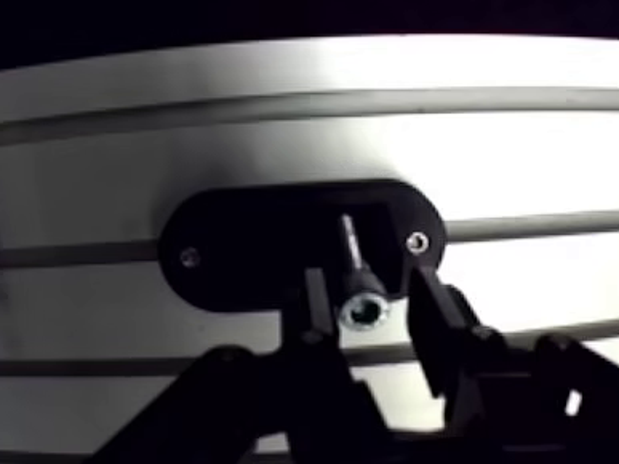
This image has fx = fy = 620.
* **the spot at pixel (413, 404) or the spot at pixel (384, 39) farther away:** The spot at pixel (413, 404)
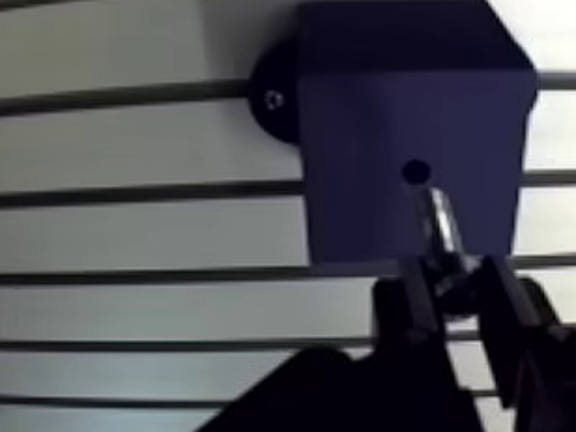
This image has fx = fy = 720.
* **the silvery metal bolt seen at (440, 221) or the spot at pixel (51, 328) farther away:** The spot at pixel (51, 328)
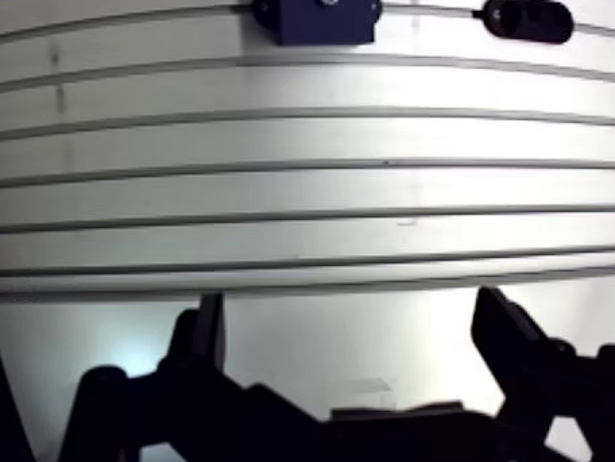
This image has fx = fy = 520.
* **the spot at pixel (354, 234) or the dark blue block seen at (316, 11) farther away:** The spot at pixel (354, 234)
